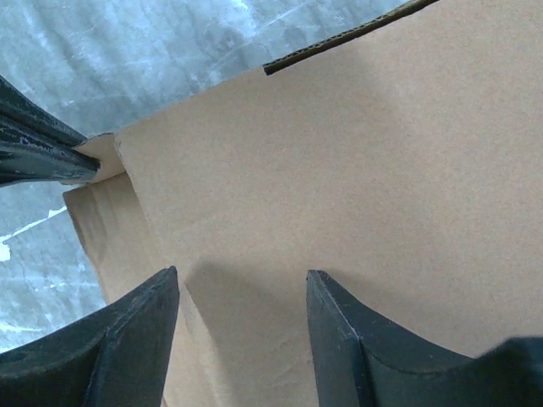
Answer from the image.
tcp to the plain brown corrugated cardboard box at pixel <440, 164> along the approach axis, how far
(A) 2 centimeters
(B) 1 centimeter
A
hmm, the plain brown corrugated cardboard box at pixel <440, 164>... left of my hand or right?
(A) right
(B) left
A
